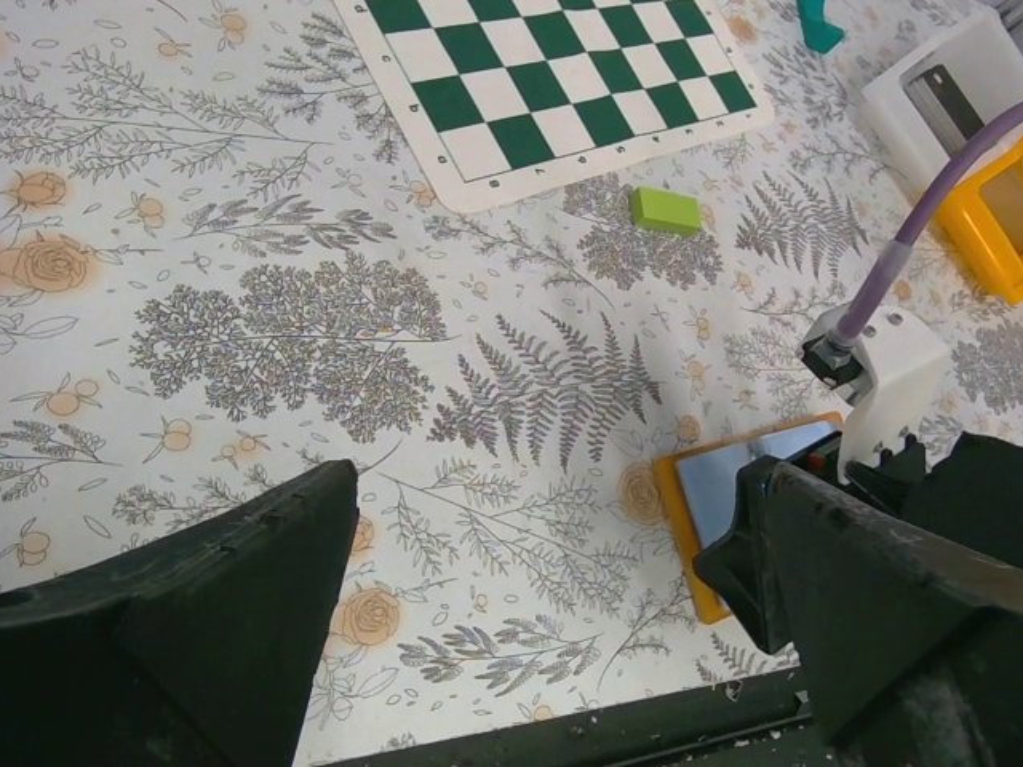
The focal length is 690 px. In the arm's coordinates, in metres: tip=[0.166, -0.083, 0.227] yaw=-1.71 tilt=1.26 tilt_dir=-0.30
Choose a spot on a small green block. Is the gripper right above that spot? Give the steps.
Small green block: at (665, 211)
Where the gripper would land: (365, 566)
Gap right in the image: about 0.177 m
Gap up in the image: about 0.248 m
Image right, in the arm's axes = (cos(yaw), sin(yaw)) = (cos(-1.71), sin(-1.71)) = (-0.139, -0.990)
Image up, in the arm's axes = (-sin(yaw), cos(yaw)) = (0.990, -0.139)
Move = gap right * image right + gap up * image up = 0.177 * (-0.139, -0.990) + 0.248 * (0.990, -0.139) = (0.221, -0.210) m
Target = tip + move = (0.166, -0.083) + (0.221, -0.210) = (0.387, -0.293) m
Distance to move = sqrt(0.221^2 + (-0.210)^2) = 0.305 m
Lined up (within 0.02 m)? 0.305 >= 0.02, so no
